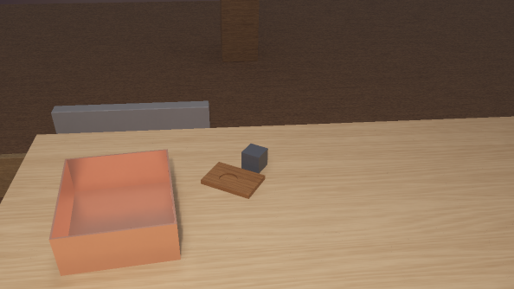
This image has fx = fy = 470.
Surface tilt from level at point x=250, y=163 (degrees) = 90
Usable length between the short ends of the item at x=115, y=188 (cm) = 19.4
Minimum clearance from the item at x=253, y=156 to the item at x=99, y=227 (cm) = 13.4
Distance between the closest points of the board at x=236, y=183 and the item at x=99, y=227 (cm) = 5.2
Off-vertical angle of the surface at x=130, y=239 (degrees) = 0
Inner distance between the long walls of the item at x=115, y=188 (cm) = 16.5
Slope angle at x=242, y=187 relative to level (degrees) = 1
